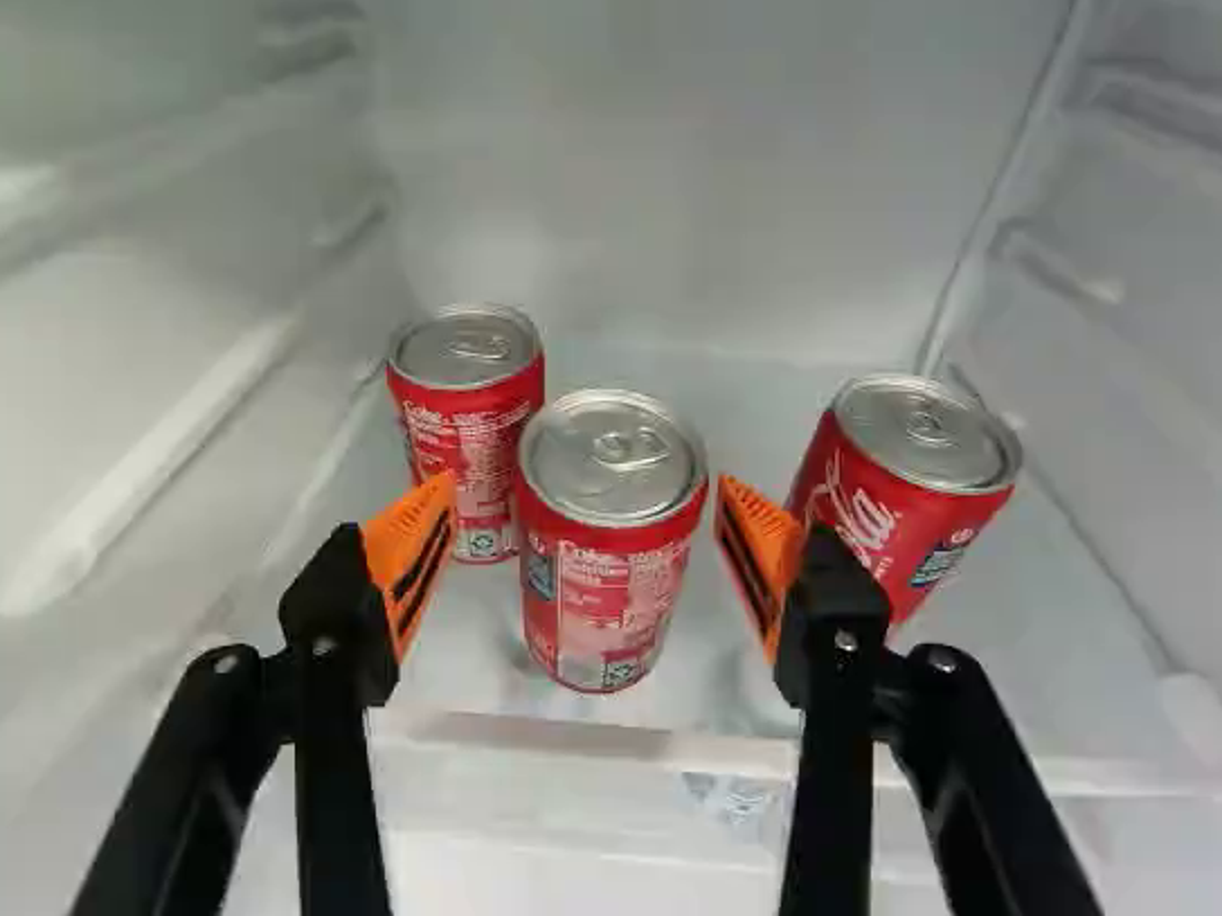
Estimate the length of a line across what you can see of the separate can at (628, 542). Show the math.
Real span ≈ 4.6 cm
Edges: (526, 534), (687, 548)
Apparent span = sqrt((687 - 526)^2 + (548 - 534)^2) = 162 px
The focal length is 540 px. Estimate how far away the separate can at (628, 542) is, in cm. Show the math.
Distance = focal length * real span / apparent span = 540 * 4.6 / 162 = 15.3 cm
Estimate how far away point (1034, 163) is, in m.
0.295
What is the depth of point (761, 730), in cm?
21.4
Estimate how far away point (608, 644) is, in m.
0.175
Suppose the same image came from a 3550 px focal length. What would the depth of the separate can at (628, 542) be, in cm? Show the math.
Distance = focal length * real span / apparent span = 3550 * 4.6 / 162 = 100.8 cm
